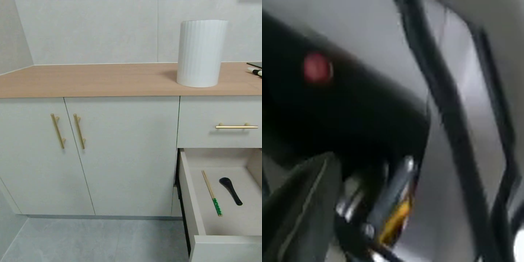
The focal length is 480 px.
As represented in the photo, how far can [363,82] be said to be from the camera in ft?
1.827

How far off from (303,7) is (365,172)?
7.77 inches

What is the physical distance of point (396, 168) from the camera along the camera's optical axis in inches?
21.85

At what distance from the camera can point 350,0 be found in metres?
0.556

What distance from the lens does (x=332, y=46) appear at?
567 mm

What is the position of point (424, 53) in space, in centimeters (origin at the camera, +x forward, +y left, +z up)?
(51.4, -3.5, 8.1)

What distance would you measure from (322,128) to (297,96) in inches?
1.84

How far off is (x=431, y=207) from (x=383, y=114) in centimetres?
11.9

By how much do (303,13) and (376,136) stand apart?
0.159 meters

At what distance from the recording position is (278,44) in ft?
1.935

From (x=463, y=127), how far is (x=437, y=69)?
6.7 cm

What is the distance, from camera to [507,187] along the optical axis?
0.516 m

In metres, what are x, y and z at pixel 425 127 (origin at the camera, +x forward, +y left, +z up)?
(0.536, -0.038, 0.003)

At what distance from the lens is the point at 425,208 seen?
53.1cm

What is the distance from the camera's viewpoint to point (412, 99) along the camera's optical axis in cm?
53.8

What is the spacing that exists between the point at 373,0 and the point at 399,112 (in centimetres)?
12.4

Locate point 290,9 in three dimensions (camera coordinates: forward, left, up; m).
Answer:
(0.583, 0.111, 0.135)

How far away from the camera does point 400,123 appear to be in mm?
547
